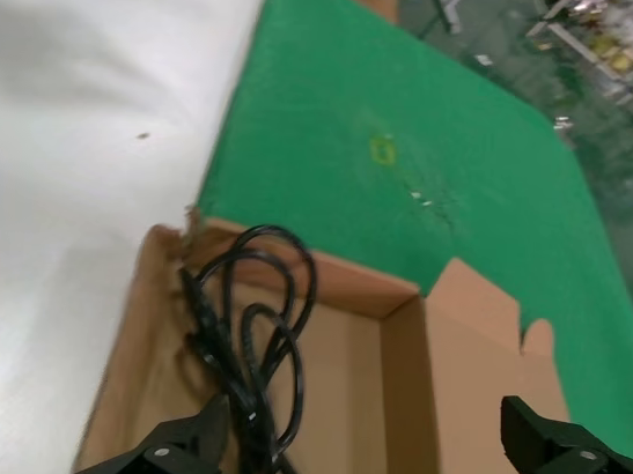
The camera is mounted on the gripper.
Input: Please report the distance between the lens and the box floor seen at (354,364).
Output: ~35.6 centimeters.
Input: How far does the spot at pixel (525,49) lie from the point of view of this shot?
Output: ~347.6 centimeters.
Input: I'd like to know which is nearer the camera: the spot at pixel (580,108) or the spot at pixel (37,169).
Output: The spot at pixel (37,169).
